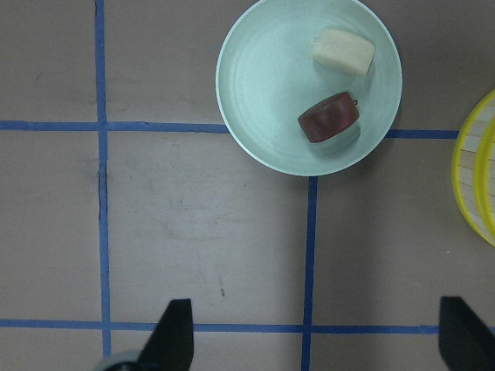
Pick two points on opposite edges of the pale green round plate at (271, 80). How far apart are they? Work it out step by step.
True size ≈ 19.8 cm
Opposite edges: (216, 81), (401, 81)
Size in pixels = 401 - 216 = 185 px
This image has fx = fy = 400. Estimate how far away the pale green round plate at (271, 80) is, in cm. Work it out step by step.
Distance = focal length · true size / size in pixels = 400 · 19.8 / 185 = 42.8 cm
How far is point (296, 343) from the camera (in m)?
0.491
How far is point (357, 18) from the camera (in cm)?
43.3
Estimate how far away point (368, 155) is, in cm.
46.8
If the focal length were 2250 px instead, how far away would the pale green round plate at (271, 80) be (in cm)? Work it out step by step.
Distance = focal length · true size / size in pixels = 2250 · 19.8 / 185 = 240.8 cm
